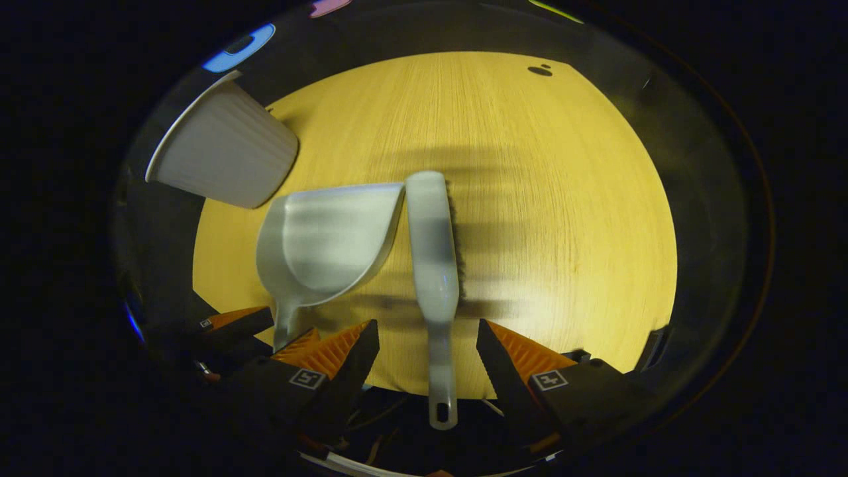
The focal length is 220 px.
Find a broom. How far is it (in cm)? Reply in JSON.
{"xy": [434, 258], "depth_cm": 16.9}
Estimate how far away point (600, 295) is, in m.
0.16
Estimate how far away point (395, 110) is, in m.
0.24
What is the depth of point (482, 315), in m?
0.18
